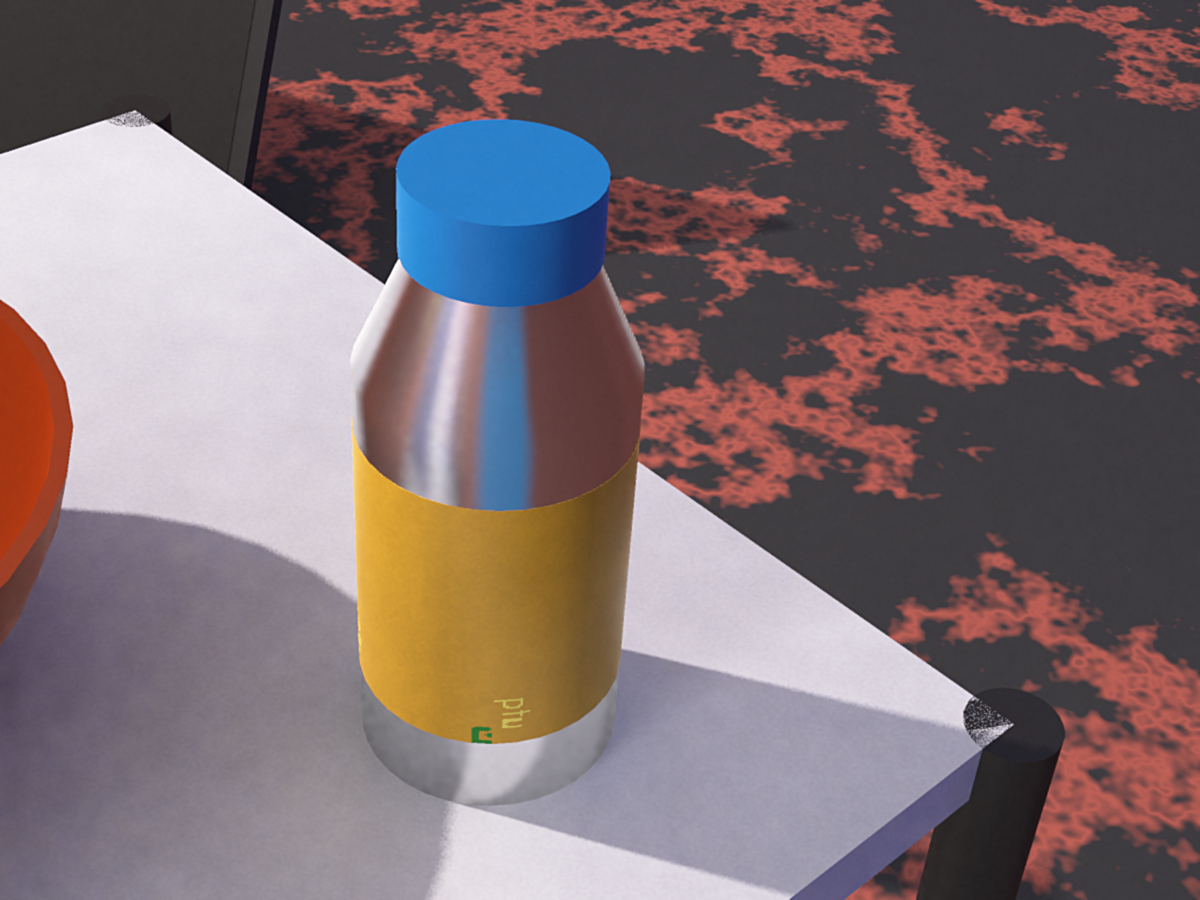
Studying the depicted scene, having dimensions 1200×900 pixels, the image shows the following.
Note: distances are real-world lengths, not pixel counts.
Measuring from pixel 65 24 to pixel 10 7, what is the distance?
3.0cm

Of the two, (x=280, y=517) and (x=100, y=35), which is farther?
(x=100, y=35)

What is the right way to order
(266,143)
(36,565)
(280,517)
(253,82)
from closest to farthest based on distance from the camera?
(36,565), (280,517), (253,82), (266,143)

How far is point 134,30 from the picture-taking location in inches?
32.87

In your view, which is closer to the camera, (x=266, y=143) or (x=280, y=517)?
(x=280, y=517)

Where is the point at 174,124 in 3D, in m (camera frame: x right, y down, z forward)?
(-0.192, -0.147, 0.837)

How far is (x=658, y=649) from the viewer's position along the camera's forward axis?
0.340 m

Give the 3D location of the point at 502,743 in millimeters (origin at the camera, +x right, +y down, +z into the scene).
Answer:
(-16, 47, 300)

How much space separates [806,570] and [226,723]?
43.1cm

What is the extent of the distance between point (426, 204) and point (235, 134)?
604mm

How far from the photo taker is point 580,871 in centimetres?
29.9

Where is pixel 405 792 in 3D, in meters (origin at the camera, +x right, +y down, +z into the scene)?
(-0.033, 0.057, 0.310)

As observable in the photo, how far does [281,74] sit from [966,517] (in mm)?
487

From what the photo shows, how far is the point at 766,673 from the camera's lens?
337mm

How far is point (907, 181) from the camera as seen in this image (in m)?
0.974

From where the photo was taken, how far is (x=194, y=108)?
832 millimetres

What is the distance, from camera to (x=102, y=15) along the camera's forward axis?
839mm

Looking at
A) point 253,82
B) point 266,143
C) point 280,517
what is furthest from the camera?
point 266,143

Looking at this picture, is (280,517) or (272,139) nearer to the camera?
(280,517)

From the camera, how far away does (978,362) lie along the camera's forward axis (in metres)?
0.845

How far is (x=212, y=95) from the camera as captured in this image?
0.828 m

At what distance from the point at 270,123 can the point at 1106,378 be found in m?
0.452

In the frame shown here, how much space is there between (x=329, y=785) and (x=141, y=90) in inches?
23.43
